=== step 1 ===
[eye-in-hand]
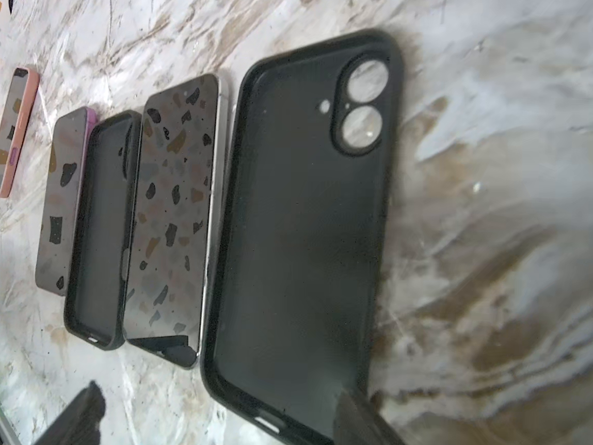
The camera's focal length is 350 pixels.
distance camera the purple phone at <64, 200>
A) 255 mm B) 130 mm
A) 255 mm
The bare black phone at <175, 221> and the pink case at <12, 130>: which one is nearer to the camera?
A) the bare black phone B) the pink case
A) the bare black phone
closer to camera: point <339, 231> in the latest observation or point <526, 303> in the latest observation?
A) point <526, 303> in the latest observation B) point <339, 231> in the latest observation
A) point <526, 303> in the latest observation
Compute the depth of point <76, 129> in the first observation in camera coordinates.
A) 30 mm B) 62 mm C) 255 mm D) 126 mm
C) 255 mm
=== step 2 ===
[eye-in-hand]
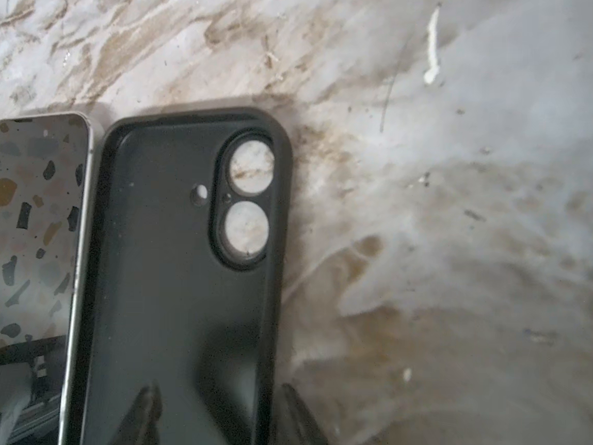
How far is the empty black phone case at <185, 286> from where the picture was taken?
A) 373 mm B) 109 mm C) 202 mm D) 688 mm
B) 109 mm
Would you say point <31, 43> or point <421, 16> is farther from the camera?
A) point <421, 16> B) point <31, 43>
B) point <31, 43>
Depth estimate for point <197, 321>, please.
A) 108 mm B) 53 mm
A) 108 mm
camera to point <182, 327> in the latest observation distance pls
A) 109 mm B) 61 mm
A) 109 mm
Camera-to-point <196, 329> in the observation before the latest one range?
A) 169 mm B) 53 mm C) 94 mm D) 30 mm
A) 169 mm
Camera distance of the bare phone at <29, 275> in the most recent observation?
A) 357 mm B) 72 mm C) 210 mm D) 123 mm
D) 123 mm
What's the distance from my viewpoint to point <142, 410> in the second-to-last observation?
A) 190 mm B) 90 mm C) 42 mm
A) 190 mm
